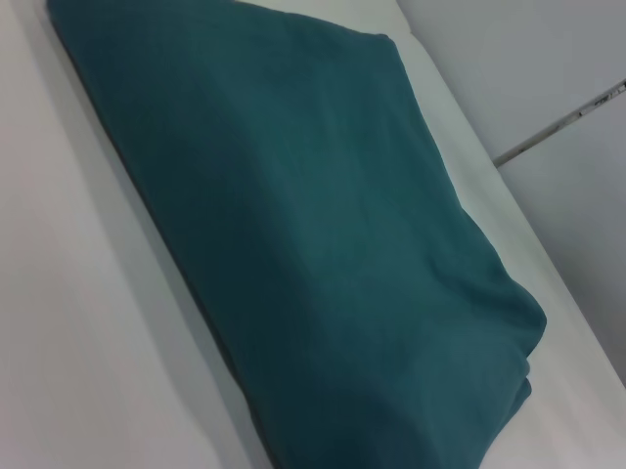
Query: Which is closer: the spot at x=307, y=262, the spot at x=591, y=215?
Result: The spot at x=307, y=262
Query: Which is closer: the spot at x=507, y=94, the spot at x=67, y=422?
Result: The spot at x=67, y=422
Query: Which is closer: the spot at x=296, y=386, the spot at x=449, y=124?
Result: The spot at x=296, y=386
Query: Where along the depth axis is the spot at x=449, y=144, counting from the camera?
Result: About 60.7 centimeters
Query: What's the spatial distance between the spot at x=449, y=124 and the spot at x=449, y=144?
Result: About 5.1 centimeters
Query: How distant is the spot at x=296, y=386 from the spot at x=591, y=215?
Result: About 59.0 centimeters
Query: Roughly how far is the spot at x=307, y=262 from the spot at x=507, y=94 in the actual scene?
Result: About 58.6 centimeters
